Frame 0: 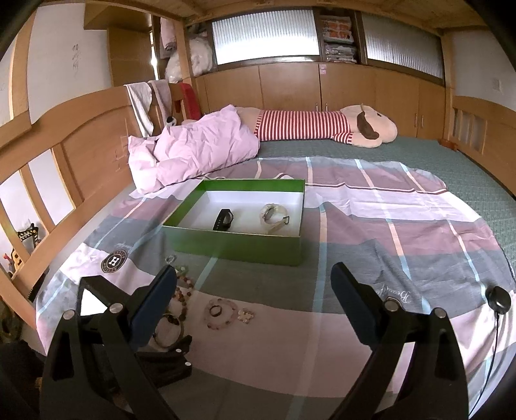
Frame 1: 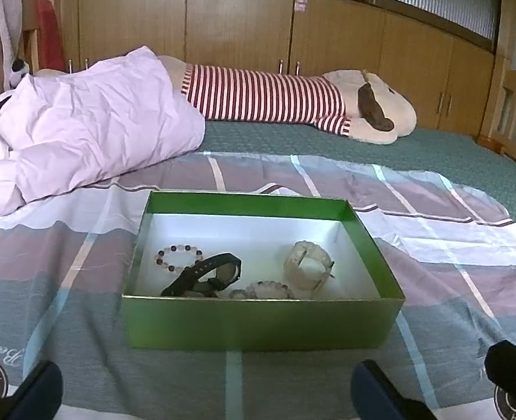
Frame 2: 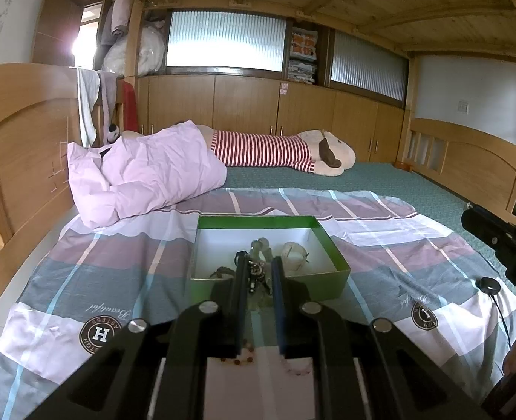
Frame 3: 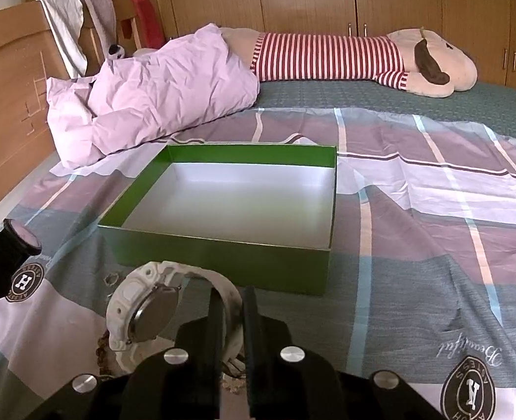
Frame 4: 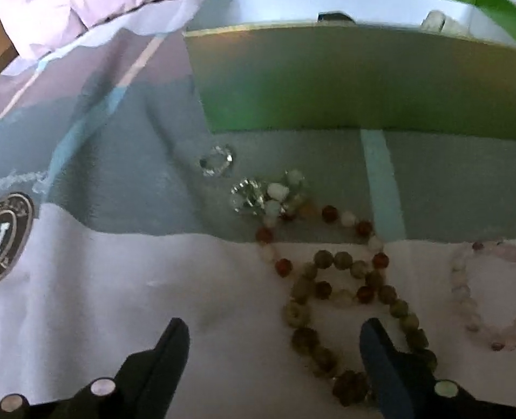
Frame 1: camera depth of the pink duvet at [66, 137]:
56.6 centimeters
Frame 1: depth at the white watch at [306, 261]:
45.0 centimeters
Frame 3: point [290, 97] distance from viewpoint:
82.1 centimeters
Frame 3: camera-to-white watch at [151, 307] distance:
11.9 centimeters
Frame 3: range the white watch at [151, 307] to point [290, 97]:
80.2 centimeters
